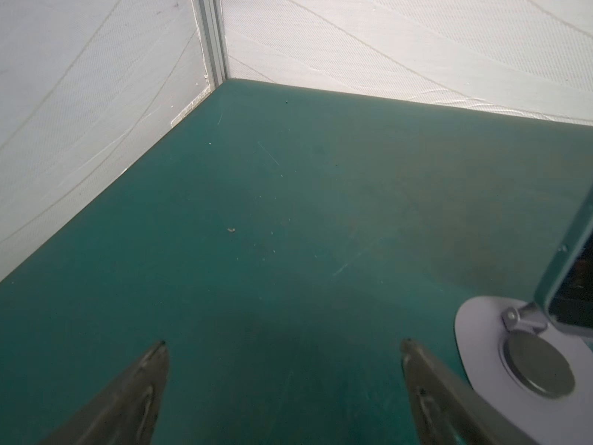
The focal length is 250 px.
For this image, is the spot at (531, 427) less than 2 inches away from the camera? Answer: no
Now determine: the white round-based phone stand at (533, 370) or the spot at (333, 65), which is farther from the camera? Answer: spot at (333, 65)
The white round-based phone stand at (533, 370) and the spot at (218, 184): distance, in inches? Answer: 10.7
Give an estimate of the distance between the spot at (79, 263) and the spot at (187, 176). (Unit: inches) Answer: 4.8
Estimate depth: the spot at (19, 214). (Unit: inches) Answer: 8.8
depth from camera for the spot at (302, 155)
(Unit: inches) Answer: 11.7
